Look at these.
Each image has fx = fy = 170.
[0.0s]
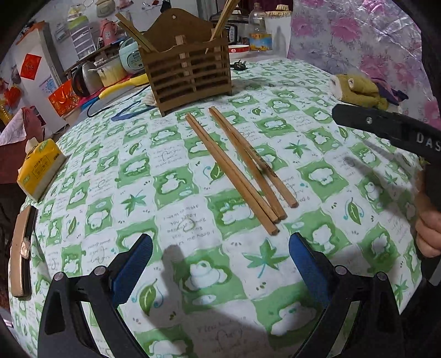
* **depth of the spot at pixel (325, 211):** 126 millimetres
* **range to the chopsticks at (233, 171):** 163 millimetres
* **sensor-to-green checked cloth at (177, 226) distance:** 135 millimetres
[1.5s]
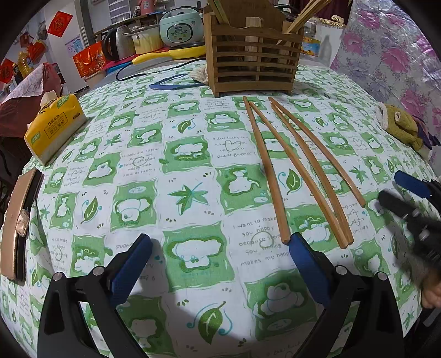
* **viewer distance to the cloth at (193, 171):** 147 millimetres
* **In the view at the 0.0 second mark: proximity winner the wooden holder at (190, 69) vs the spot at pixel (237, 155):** the spot at pixel (237, 155)
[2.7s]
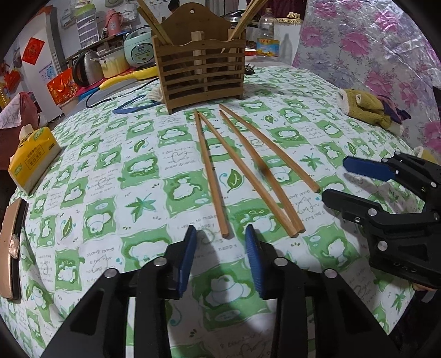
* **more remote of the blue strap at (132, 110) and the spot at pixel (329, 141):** the blue strap at (132, 110)
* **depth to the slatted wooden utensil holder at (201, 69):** 218 millimetres
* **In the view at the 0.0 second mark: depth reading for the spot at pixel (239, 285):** 100 millimetres
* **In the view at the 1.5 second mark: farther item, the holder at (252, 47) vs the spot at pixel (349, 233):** the holder at (252, 47)
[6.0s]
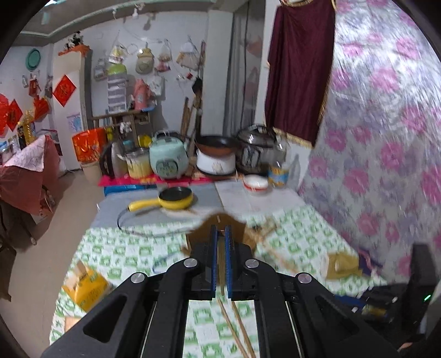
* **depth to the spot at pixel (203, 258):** 85 millimetres
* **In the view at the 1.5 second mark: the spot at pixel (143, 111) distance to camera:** 213 millimetres
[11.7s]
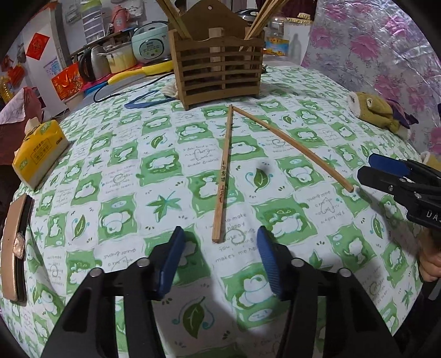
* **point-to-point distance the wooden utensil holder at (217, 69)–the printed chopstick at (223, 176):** 186 millimetres
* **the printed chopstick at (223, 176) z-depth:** 157 millimetres
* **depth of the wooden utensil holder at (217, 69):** 219 millimetres
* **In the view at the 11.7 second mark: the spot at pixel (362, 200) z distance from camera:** 137 millimetres
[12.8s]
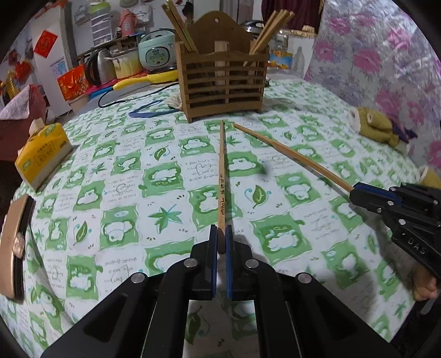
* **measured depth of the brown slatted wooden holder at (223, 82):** 233 millimetres
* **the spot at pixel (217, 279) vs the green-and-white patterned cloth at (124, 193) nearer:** the spot at pixel (217, 279)
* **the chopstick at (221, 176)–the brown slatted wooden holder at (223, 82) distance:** 168 millimetres
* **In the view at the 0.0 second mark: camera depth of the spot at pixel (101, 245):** 126 millimetres
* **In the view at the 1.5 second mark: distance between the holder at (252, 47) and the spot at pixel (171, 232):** 254 millimetres
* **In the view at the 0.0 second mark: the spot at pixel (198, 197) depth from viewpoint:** 150 millimetres
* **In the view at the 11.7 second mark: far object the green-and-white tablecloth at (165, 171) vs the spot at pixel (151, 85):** the spot at pixel (151, 85)
